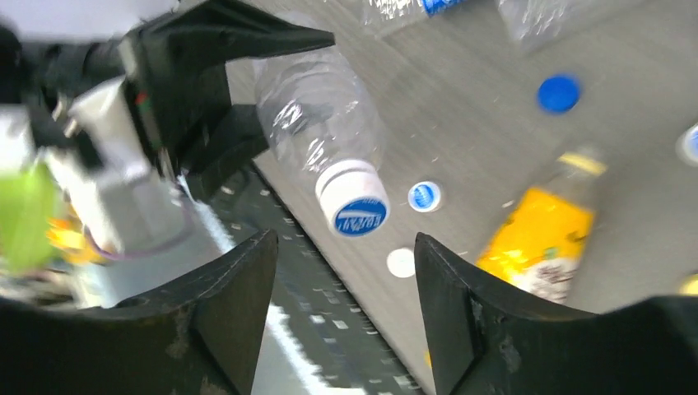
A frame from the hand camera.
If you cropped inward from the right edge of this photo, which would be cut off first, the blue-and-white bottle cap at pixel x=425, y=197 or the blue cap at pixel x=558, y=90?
the blue cap
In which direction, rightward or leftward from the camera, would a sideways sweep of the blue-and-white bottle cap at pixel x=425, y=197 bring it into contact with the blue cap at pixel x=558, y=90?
rightward
